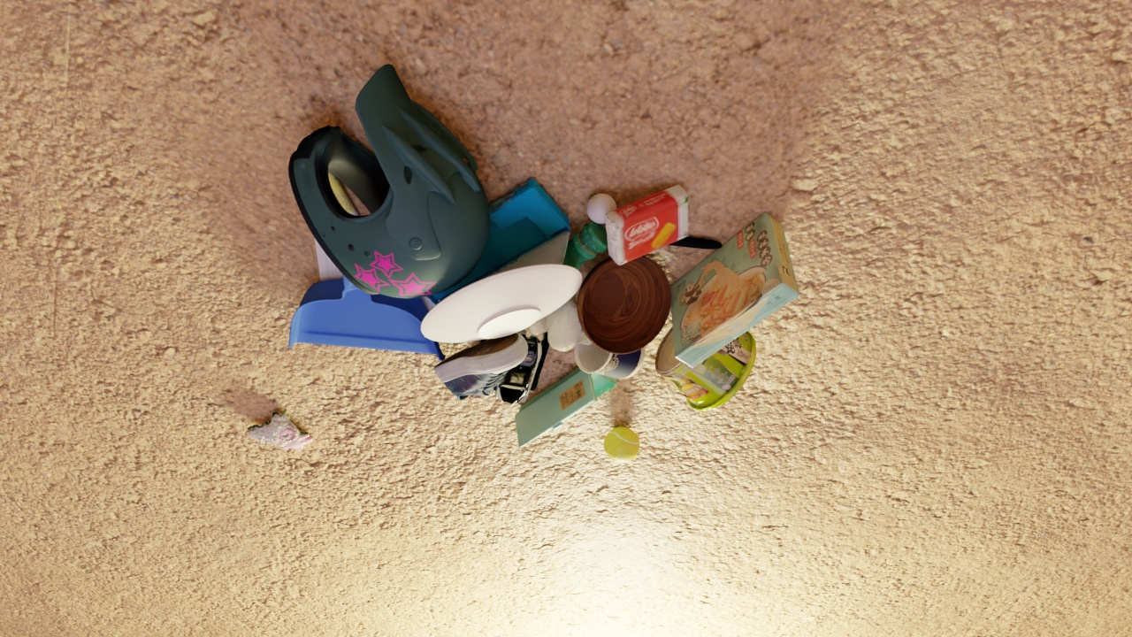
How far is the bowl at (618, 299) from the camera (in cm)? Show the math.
Edge pixels: (611, 259), (611, 352)
Physical size ≈ 13.7 cm
Size in pixels = 352 − 259 = 93 px
Focal length ≈ 810 px
Depth = focal length × physical size ÷ size in pixels = 810 × 13.7 ÷ 93 = 119.3 cm
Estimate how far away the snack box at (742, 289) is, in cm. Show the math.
Edge pixels: (672, 330), (788, 250)
Physical size ≈ 19.7 cm
Size in pixels = √((788 − 672)² + (330 − 250)²) = 141 px
Depth = focal length × physical size ÷ size in pixels = 810 × 19.7 ÷ 141 = 113.2 cm
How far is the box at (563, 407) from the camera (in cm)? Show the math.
Edge pixels: (518, 444), (614, 381)
Physical size ≈ 19.6 cm
Size in pixels = √((614 − 518)² + (444 − 381)²) = 115 px
Depth = focal length × physical size ÷ size in pixels = 810 × 19.6 ÷ 115 = 138.1 cm
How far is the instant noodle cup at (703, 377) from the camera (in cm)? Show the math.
Edge pixels: (655, 364), (754, 364)
Physical size ≈ 15.1 cm
Size in pixels = 754 − 655 = 99 px
Depth = focal length × physical size ÷ size in pixels = 810 × 15.1 ÷ 99 = 123.5 cm
